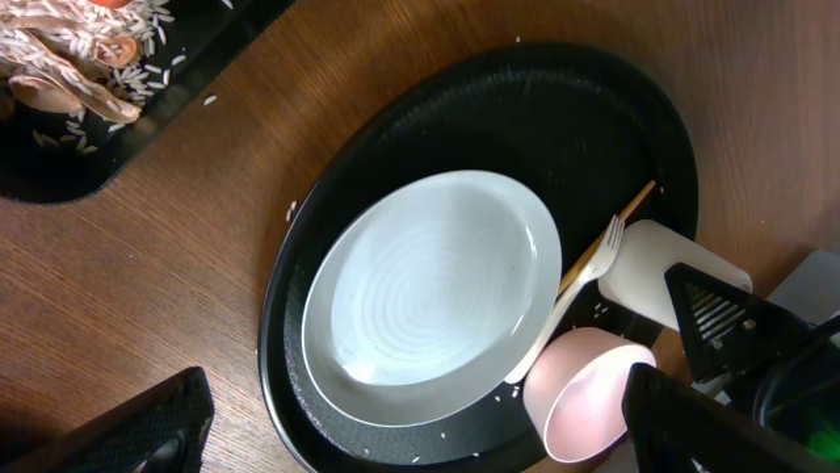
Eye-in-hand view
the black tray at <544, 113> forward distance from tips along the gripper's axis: 21 centimetres.
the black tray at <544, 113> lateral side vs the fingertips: Right.
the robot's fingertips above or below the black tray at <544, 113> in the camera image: Below.
